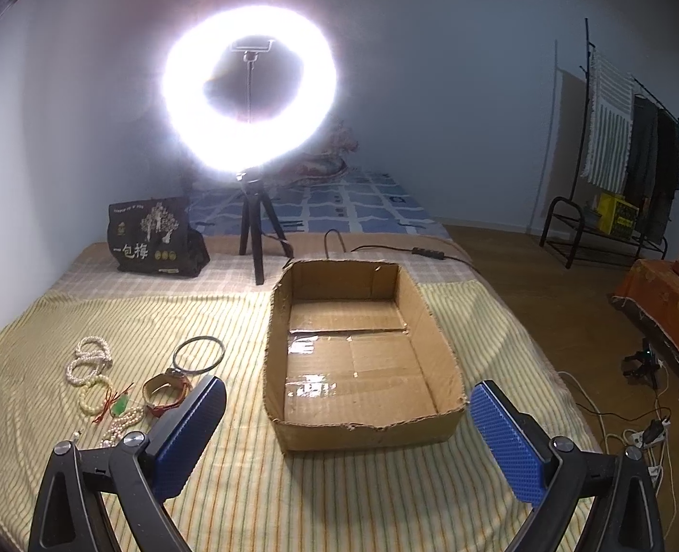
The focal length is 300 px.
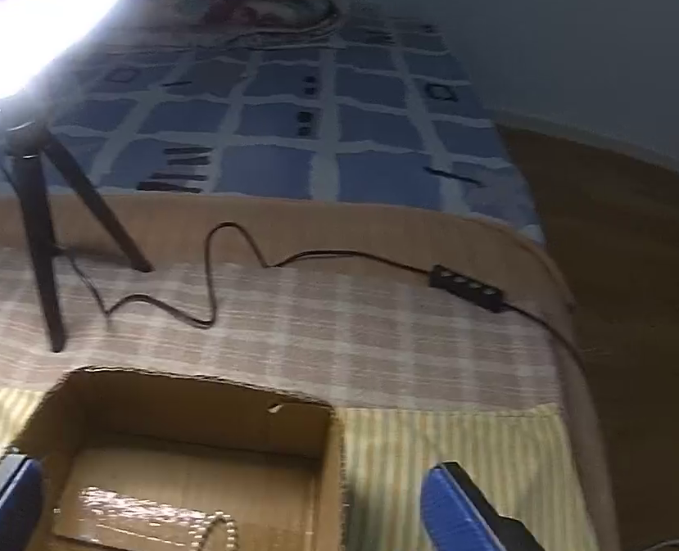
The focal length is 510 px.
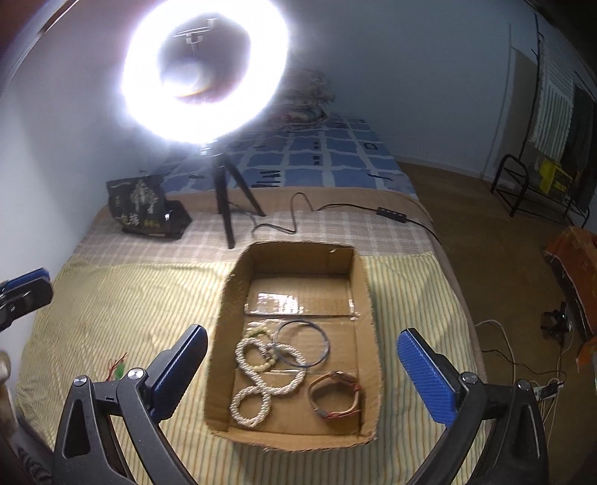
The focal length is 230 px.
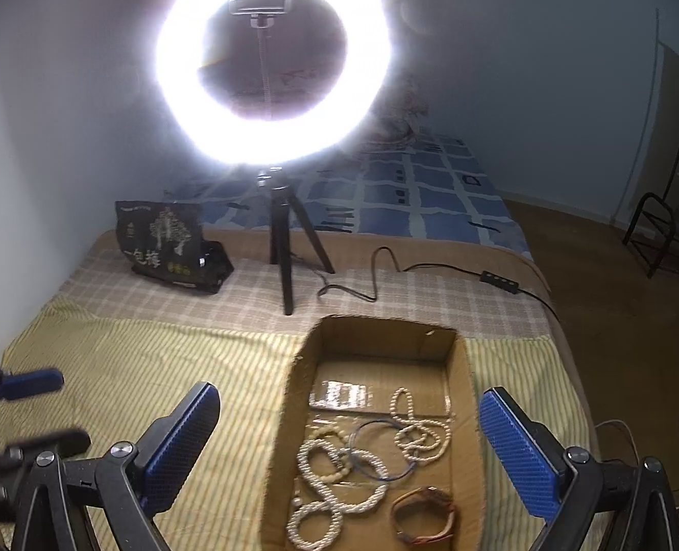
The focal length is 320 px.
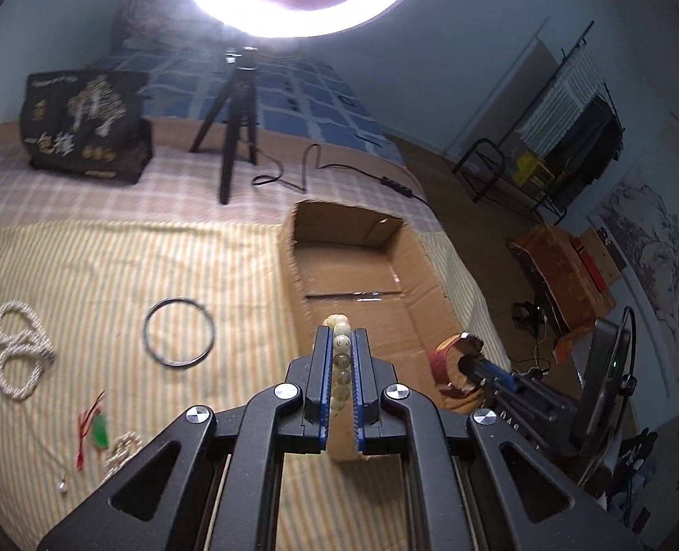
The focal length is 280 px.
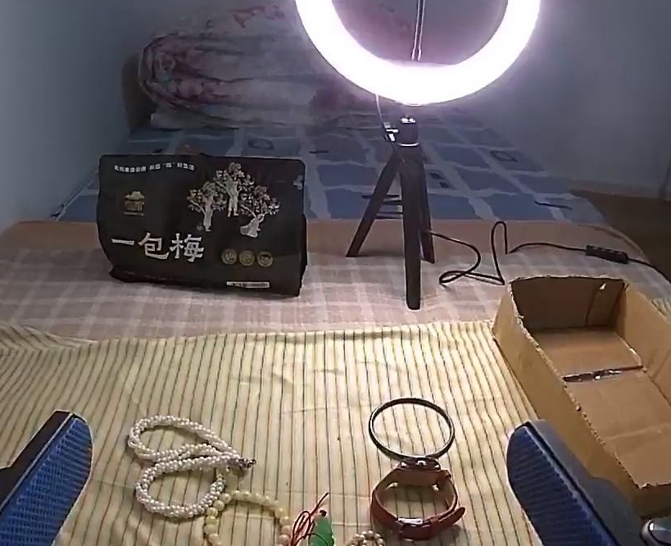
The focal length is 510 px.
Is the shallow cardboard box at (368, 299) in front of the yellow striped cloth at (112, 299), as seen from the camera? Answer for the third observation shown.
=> yes
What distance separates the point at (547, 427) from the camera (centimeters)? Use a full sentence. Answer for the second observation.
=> Along the camera's viewing axis, the point at (547, 427) is 32.8 centimetres out.
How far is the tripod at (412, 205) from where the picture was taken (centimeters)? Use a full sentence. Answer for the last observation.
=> From the lens, the tripod at (412, 205) is about 55.0 centimetres away.
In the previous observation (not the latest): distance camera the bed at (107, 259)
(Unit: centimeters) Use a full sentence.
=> Looking through the camera, the bed at (107, 259) is about 22.3 centimetres away.
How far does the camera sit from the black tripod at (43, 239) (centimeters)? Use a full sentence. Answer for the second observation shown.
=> The distance between the camera and the black tripod at (43, 239) comes out to 32.9 centimetres.
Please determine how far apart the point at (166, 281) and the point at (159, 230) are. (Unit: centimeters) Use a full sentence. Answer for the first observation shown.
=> Going straight from the point at (166, 281) to the point at (159, 230) covers 10.0 centimetres.
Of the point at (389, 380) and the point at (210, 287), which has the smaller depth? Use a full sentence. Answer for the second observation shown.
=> For the point at (389, 380) versus the point at (210, 287), closer to the camera is the point at (389, 380).
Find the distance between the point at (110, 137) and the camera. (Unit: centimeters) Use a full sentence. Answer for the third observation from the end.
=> Relative to the camera, the point at (110, 137) sits at a depth of 58.5 centimetres.
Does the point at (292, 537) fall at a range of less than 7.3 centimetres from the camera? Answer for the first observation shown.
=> no
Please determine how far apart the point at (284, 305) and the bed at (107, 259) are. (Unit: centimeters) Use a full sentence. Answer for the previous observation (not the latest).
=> The vector from the point at (284, 305) to the bed at (107, 259) has a length of 20.2 centimetres.
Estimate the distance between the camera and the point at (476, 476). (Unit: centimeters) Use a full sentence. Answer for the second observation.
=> Measured from the camera, the point at (476, 476) is 30.0 centimetres away.
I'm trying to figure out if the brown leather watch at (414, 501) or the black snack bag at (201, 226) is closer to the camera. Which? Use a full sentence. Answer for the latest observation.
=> The brown leather watch at (414, 501) and the black snack bag at (201, 226) differ in depth, and the closer of them is the brown leather watch.
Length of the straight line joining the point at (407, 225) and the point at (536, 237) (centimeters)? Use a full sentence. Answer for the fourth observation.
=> Measured in 3D, the distance from the point at (407, 225) to the point at (536, 237) is 100.0 centimetres.
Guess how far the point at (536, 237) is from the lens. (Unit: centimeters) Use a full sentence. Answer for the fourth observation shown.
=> The range from the camera to the point at (536, 237) is 127.7 centimetres.
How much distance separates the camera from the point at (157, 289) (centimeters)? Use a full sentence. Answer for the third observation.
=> The point at (157, 289) has a depth from the camera of 35.5 centimetres.
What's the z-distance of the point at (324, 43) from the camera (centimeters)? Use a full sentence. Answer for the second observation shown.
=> The point at (324, 43) lies at roughly 102.4 centimetres from the camera.
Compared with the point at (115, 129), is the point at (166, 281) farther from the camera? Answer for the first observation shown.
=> no
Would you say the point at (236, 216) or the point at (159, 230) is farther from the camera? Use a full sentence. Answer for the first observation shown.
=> Between the point at (236, 216) and the point at (159, 230), the more distant from the lens is the point at (236, 216).
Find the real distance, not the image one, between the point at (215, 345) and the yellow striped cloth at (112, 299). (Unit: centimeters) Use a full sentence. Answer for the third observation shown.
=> distance from the point at (215, 345) to the yellow striped cloth at (112, 299) is roughly 29.8 centimetres
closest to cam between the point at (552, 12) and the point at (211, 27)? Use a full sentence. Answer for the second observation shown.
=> Of the point at (211, 27) and the point at (552, 12), the one nearer the lens is the point at (211, 27).
